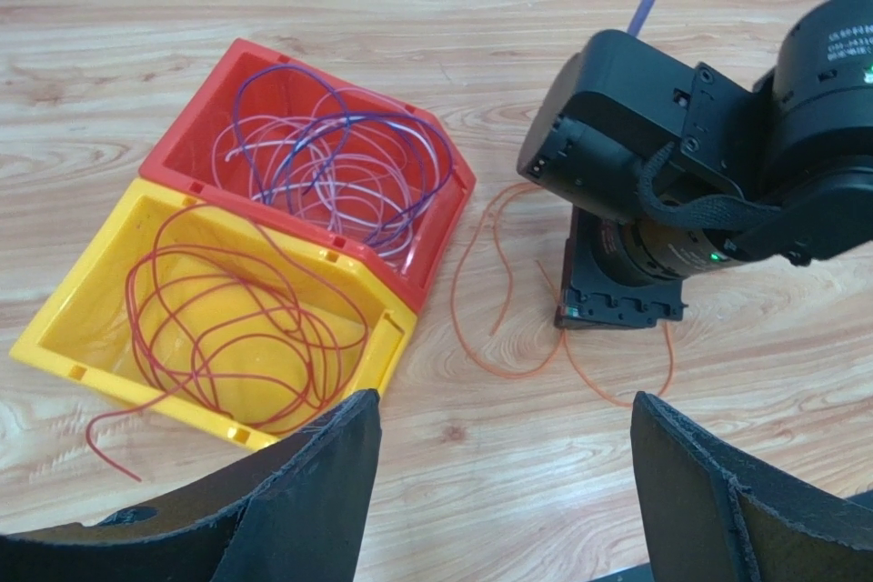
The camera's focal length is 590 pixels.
(1) Next, the distance between the adjoining yellow bin near (74, 342) and the red square plastic bin near (191, 165). [cm] Reply in plain English.
Solution: About 12.9 cm, straight-line.
(2) Along its longest axis, how long is the red square plastic bin near (191, 165) (cm)? Reply in plain English.
Solution: Best guess, 18.5 cm.
(3) Ignore everything else; how wide is the adjoining yellow bin near (74, 342) (cm)? Reply in plain English.
Solution: About 11.9 cm, judging by the image.
(4) What distance is the adjoining yellow bin near (74, 342) from the camera at (cm)? Reply in plain English.
Solution: Roughly 31.9 cm.
(5) Depth of the red square plastic bin near (191, 165) from the viewer (cm)? Reply in plain English.
Solution: Approximately 37.3 cm.
